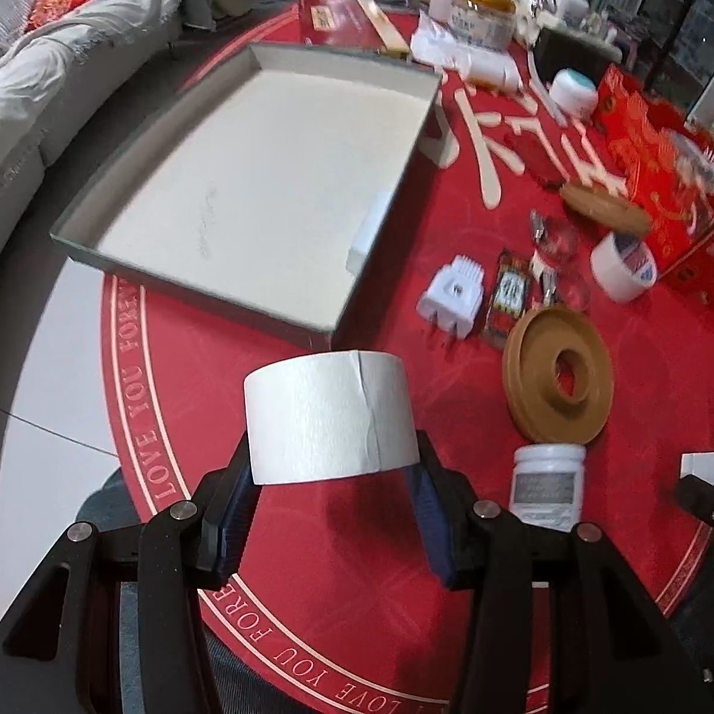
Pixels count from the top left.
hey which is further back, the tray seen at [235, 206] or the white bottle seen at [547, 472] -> The tray, it's more distant.
